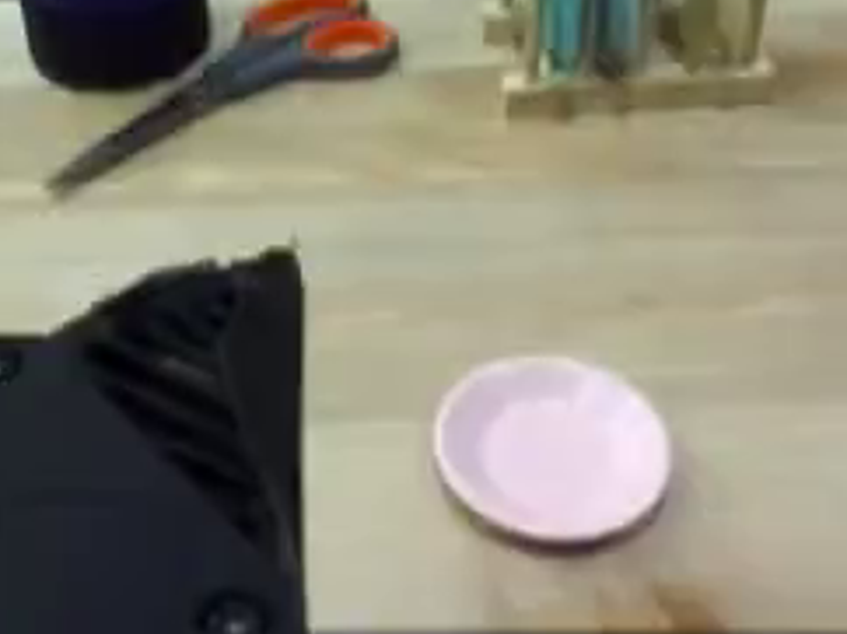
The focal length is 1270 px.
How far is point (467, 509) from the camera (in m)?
0.43
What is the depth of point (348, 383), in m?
0.47
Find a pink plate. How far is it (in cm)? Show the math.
Location: (551, 450)
Endpoints: (435, 450), (666, 450)
Apparent size = 666 - 435 = 231 px
True size ≈ 7.8 cm
Distance = focal length · true size / apparent size = 1270 · 7.8 / 231 = 42.9 cm
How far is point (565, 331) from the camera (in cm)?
49.0
